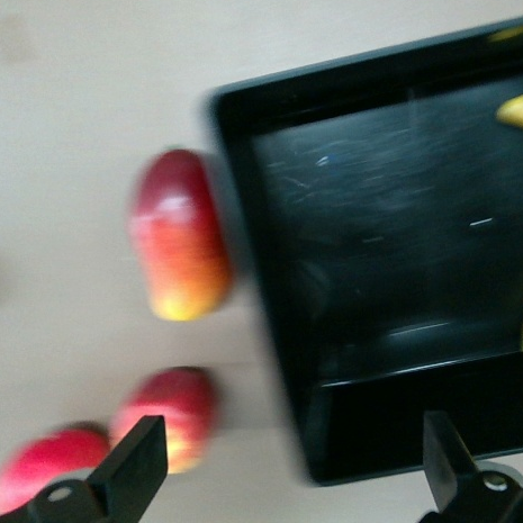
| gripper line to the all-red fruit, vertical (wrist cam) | Down by 11 centimetres |
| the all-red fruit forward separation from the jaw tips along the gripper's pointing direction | 15 centimetres |
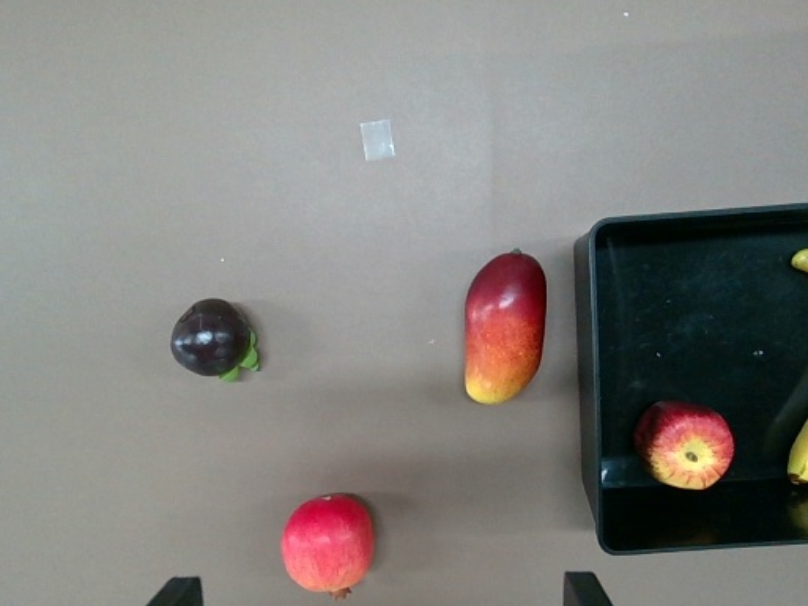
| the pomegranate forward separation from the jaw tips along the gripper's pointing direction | 31 centimetres |
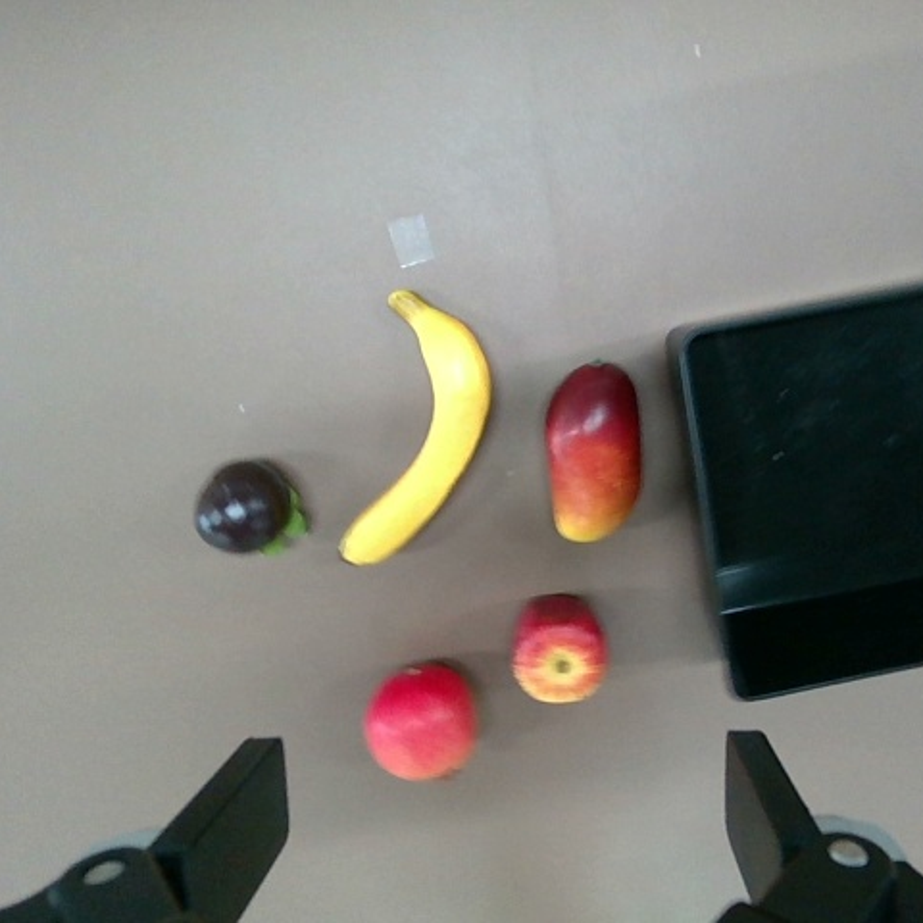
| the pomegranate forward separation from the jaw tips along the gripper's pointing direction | 33 centimetres |
